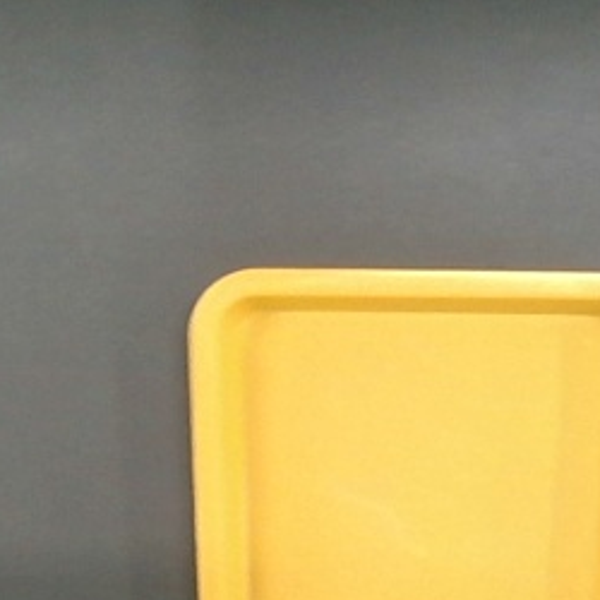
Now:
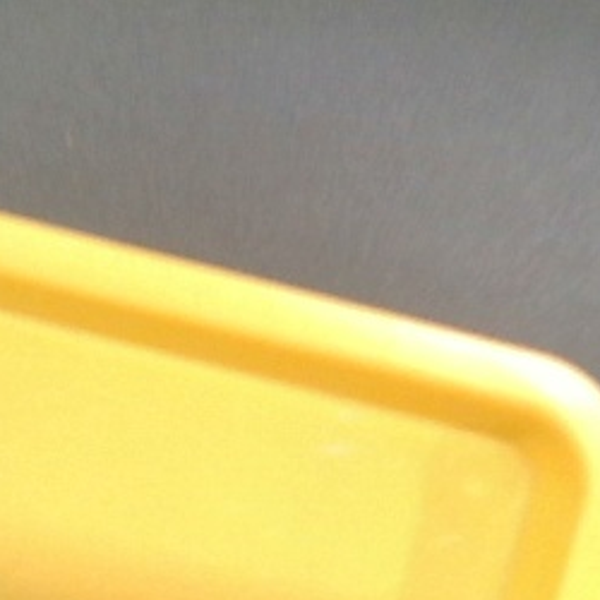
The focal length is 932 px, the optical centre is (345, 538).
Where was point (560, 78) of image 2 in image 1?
[590, 128]
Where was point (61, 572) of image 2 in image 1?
[391, 433]
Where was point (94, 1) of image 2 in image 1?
[351, 148]
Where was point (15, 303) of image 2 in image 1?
[348, 307]
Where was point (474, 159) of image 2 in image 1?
[554, 179]
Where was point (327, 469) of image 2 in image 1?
[512, 351]
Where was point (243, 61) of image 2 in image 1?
[430, 159]
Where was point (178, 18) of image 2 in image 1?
[394, 146]
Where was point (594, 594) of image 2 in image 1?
out of view
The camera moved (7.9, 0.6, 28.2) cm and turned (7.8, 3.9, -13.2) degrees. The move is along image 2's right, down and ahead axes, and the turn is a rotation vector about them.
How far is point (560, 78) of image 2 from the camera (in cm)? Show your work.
Same point in image 1: (590, 128)
Lens distortion: small
Without the rotation = (590, 128) rotated by (-7.8, -3.9, 13.2) degrees = (582, 331)
Shift in y = 331 - 78 = 253 px
Pixels from centre = 331 - 538 = -207 px
Depth = (focal length * move down - pixels from centre * move ahead) / shift = (932 * 0.6 - (-207) * 28.2) / 253 = (559.2 - (-5837.4)) / 253 = 6396.6 / 253 = 25.3 cm
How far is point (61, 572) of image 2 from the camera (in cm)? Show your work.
Same point in image 1: (391, 433)
Lens distortion: small
Without the rotation = (391, 433) rotated by (-7.8, -3.9, 13.2) degrees = (336, 565)
Shift in x = 336 - 61 = 275 px
Pixels from centre = 336 - 345 = -9 px
Depth = (focal length * move right - pixels from centre * move ahead) / shift = (932 * 7.9 - (-9) * 28.2) / 275 = (7362.8 - (-253.8)) / 275 = 7616.6 / 275 = 27.7 cm
